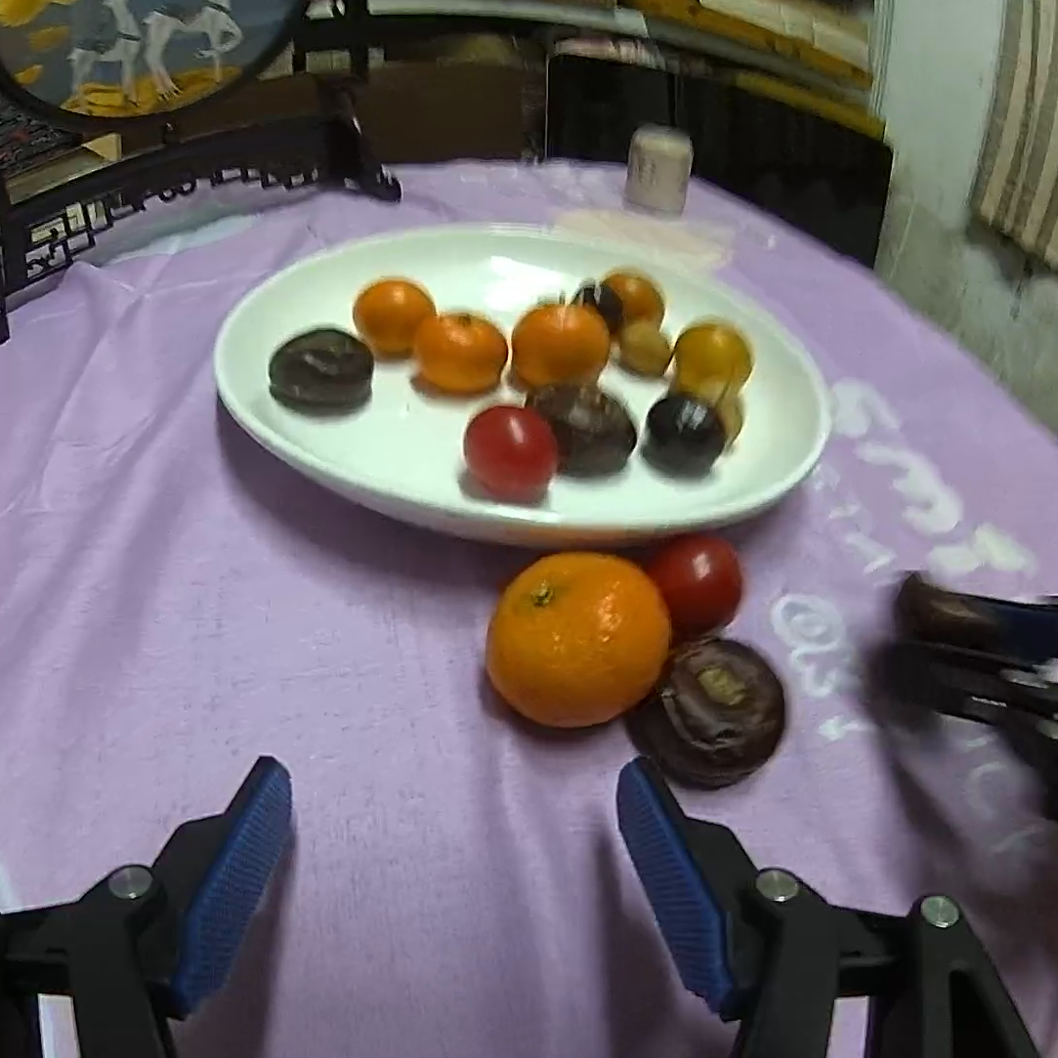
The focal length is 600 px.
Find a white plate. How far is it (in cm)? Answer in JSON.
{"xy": [394, 454], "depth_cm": 20.8}
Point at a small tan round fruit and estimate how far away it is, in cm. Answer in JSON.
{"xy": [708, 353], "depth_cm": 21.8}
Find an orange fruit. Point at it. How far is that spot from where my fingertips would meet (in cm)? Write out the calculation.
Where the fingertips would meet: pixel (449, 766), depth ≈ 13.1 cm
Orange fruit: pixel (578, 630), depth ≈ 13.0 cm
Forward = object depth − fingertip depth = 13.0 − 13.1 = -0.1 cm
Right of the fingertips ≈ 2.8 cm
Down from the fingertips ≈ -3.0 cm
Straight-line distance = √(forward² + right² + down²) = √((-0.1)² + 2.8² + (-3.0)²) = 4.1 cm
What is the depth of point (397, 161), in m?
0.965
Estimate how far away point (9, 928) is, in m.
0.063
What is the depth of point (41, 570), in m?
0.177
